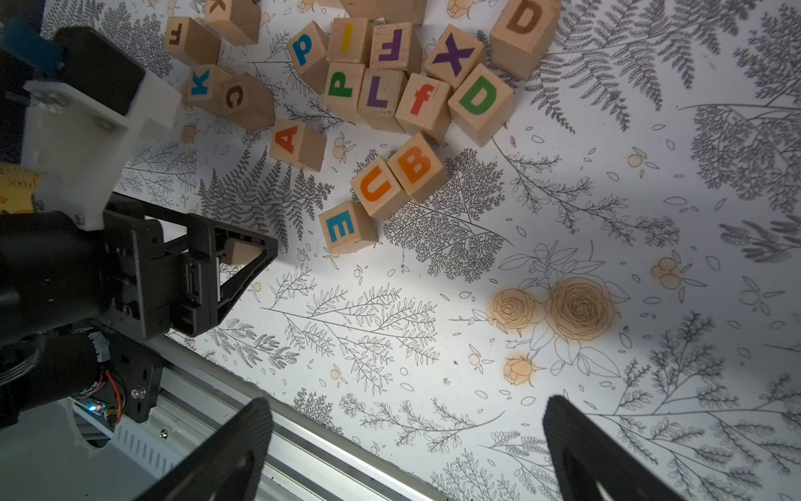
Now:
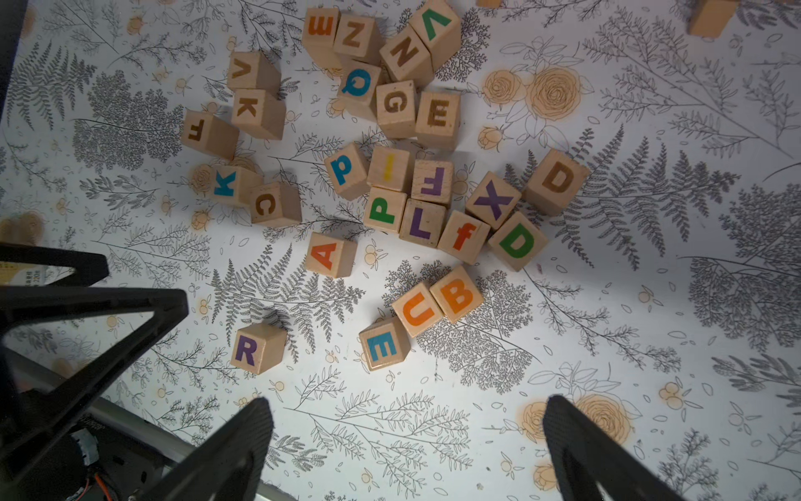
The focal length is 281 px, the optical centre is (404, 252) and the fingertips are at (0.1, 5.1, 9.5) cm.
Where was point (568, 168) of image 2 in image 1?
[536, 4]
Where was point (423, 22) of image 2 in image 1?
out of view
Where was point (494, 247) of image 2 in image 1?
[455, 110]
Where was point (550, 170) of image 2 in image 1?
[515, 10]
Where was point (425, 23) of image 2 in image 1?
out of view
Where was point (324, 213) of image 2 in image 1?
[296, 111]
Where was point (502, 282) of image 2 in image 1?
[472, 161]
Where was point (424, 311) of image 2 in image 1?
[381, 185]
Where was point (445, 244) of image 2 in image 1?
[402, 111]
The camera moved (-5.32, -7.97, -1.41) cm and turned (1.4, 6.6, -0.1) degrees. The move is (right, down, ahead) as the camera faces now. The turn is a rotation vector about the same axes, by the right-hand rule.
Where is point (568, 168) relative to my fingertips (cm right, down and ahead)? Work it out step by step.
In image 1: (536, 4)
Lens distortion: small
Without the rotation = (536, 4) rotated by (-1.4, -6.6, 0.1) degrees = (497, 27)
Parallax in y = 27 - 168 = -141 px
Pixels from centre = 27 - 252 = -225 px
Depth = (focal length * move down - pixels from centre * move ahead) / parallax = (281 * (-7.97) - (-225) * (-1.41)) / (-141) = (-2239.57 - 317.25) / (-141) = -2556.82 / (-141) = 18.1 cm
Right of the camera ≈ 10.5 cm
Down from the camera ≈ -5.0 cm
Offset = (right, down, depth) - fingertips = (10.5, -5.0, 18.1) - (0.1, 5.1, 9.5) = (10.4, -10.1, 8.6) cm
Between the fingers? no
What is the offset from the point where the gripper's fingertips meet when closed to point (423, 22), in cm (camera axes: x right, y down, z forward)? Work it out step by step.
In image 1: out of view, so can't triangulate
Estimated depth ≈ 21.4 cm
Right of the camera ≈ 1.5 cm
Down from the camera ≈ -16.3 cm
Offset = (right, down, depth) - fingertips = (1.5, -16.3, 21.4) - (0.1, 5.1, 9.5) = (1.4, -21.4, 11.9) cm
Between the fingers? no
